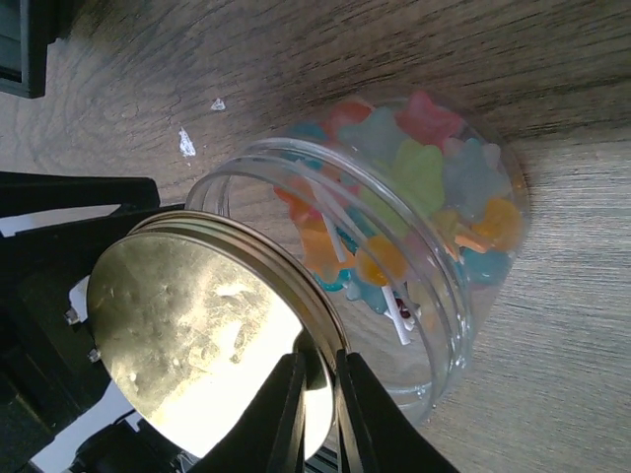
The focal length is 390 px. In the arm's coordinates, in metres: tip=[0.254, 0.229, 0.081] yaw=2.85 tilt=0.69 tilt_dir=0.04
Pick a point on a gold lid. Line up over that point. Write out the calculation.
Gold lid: at (200, 303)
Where the gripper would land: (319, 375)
Offset right in the picture ≈ -0.035 m
Offset up in the picture ≈ 0.008 m
Picture right, in the arm's axes = (cos(yaw), sin(yaw)) = (cos(2.85), sin(2.85)) = (-0.958, 0.287)
Picture up, in the arm's axes = (-sin(yaw), cos(yaw)) = (-0.287, -0.958)
Move = offset right * picture right + offset up * picture up = -0.035 * (-0.958, 0.287) + 0.008 * (-0.287, -0.958) = (0.031, -0.018) m
New position = tip + move = (0.254, 0.229) + (0.031, -0.018) = (0.285, 0.211) m
Length of the move = sqrt(0.031^2 + (-0.018)^2) = 0.036 m
Lined up before the move (within 0.02 m)? 0.036 >= 0.02, so no
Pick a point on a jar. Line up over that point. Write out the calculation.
Jar: at (395, 194)
Where the gripper would land: (319, 375)
Offset right in the picture ≈ 0.001 m
Offset up in the picture ≈ 0.039 m
Picture right, in the arm's axes = (cos(yaw), sin(yaw)) = (cos(2.85), sin(2.85)) = (-0.958, 0.287)
Picture up, in the arm's axes = (-sin(yaw), cos(yaw)) = (-0.287, -0.958)
Move = offset right * picture right + offset up * picture up = 0.001 * (-0.958, 0.287) + 0.039 * (-0.287, -0.958) = (-0.012, -0.037) m
New position = tip + move = (0.254, 0.229) + (-0.012, -0.037) = (0.242, 0.192) m
Length of the move = sqrt((-0.012)^2 + (-0.037)^2) = 0.039 m
Lined up before the move (within 0.02 m)? 0.039 >= 0.02, so no
